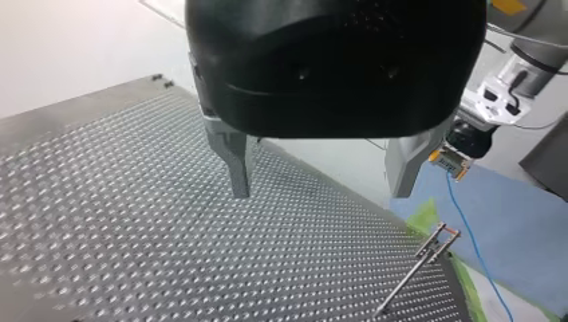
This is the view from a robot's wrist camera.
In camera coordinates, point [382, 278] has a depth of 70.7 cm.
Point [93, 302] lies at roughly 38.0 cm from the camera.
The camera depth at point [264, 203] is 71.3 cm.
The 3D distance between point [161, 171] and point [264, 203] comes to 18.5 cm.
